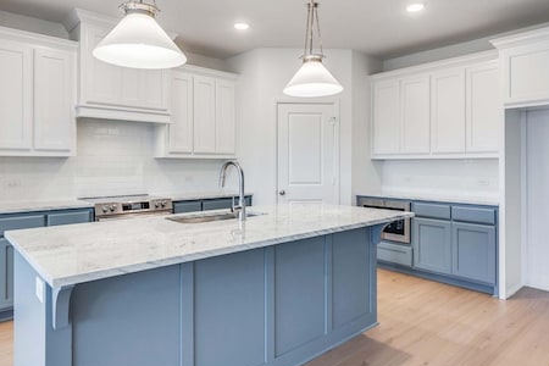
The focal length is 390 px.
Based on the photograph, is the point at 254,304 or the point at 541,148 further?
the point at 541,148

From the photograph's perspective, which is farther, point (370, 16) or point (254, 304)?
point (370, 16)

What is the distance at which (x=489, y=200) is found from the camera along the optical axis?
4.09 m

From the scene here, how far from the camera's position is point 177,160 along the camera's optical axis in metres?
4.83

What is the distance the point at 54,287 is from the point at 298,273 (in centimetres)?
148

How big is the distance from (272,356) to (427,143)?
3116mm

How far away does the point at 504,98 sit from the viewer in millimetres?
3638

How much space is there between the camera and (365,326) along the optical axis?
3071 millimetres

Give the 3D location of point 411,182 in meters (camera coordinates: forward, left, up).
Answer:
(4.98, -1.75, 0.02)

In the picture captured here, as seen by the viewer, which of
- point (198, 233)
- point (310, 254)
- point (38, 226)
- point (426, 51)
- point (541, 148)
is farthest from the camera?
point (426, 51)

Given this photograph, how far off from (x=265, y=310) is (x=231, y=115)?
3130 mm

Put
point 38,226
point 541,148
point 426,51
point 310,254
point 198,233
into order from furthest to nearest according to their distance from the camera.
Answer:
1. point 426,51
2. point 541,148
3. point 38,226
4. point 310,254
5. point 198,233

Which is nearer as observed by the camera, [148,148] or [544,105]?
[544,105]

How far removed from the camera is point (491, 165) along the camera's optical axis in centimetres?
430

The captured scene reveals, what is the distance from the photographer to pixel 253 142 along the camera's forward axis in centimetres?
490

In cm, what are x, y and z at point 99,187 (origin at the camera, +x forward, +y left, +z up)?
(423, 185, -3)

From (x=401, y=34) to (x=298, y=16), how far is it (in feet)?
4.22

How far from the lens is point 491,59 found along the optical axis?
3.89m

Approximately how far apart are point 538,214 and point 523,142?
0.75m

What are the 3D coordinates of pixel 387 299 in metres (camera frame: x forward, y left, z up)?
(3.79, -1.07, -1.09)

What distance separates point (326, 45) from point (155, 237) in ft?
11.2

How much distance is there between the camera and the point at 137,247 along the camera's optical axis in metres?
1.78

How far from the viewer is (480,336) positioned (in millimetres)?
2995
